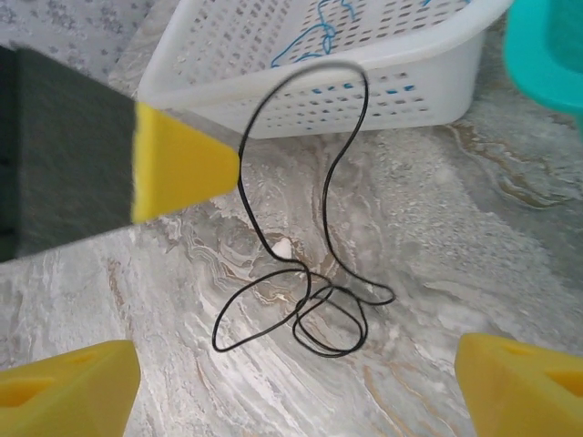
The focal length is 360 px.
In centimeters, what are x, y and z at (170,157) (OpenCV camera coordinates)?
(-3.7, -1.9, 10.7)

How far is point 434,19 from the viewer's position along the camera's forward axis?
0.917ft

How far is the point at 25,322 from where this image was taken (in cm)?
42.8

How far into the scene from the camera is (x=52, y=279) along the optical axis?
43.7 cm

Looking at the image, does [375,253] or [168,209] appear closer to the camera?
[168,209]

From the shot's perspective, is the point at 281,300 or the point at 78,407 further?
the point at 281,300

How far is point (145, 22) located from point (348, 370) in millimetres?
706

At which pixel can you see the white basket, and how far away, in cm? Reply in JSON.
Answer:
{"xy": [392, 86], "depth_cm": 19.3}

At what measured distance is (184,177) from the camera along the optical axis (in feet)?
0.37

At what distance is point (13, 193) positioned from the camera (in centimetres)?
10.0

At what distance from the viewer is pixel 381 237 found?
23.9 cm

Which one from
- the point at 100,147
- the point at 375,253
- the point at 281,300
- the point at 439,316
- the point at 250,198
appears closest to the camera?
the point at 100,147

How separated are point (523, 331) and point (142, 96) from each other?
0.29m

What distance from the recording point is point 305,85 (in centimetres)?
17.7

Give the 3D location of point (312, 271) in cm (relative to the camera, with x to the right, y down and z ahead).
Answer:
(1.4, 3.8, 25.4)

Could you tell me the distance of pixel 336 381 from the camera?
0.21 meters

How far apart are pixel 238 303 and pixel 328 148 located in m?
0.14

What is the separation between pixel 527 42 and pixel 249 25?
28.5cm
